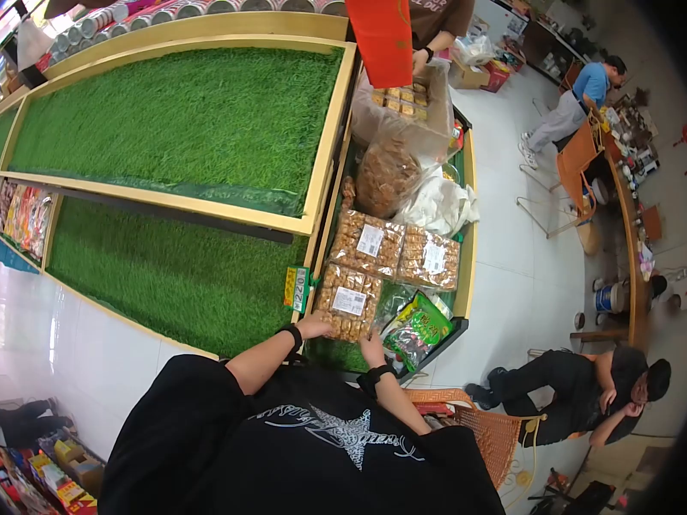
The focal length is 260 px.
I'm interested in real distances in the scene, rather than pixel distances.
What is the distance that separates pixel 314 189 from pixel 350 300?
43.0 cm

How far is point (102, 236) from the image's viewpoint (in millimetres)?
662

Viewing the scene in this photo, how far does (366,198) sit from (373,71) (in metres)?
0.477

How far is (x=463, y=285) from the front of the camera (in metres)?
0.843

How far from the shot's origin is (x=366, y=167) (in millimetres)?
718

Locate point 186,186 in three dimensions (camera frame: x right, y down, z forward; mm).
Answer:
(-244, -112, 348)

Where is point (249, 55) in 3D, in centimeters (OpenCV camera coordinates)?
(-15.8, -36.1, 34.3)

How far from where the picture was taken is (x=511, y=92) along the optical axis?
1.924 m

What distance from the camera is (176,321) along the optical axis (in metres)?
0.681

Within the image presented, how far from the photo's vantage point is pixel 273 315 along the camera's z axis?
712 millimetres

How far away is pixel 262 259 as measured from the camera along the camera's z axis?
2.373ft

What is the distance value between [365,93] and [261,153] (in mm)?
540

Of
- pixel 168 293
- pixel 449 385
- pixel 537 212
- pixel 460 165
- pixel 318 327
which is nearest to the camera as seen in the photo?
pixel 318 327

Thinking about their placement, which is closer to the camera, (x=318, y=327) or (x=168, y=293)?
(x=318, y=327)

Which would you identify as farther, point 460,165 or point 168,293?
point 460,165

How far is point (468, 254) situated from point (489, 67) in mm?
2185

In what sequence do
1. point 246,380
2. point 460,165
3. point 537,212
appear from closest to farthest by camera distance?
point 246,380
point 460,165
point 537,212

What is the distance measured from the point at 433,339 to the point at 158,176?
31.82 inches

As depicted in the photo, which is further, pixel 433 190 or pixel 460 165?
pixel 460 165

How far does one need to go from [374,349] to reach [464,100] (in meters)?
2.500

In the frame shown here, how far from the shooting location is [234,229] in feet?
1.244

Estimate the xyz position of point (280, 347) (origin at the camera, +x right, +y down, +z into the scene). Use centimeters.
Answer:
(-10.7, 15.7, 42.8)

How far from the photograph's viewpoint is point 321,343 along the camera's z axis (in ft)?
2.592
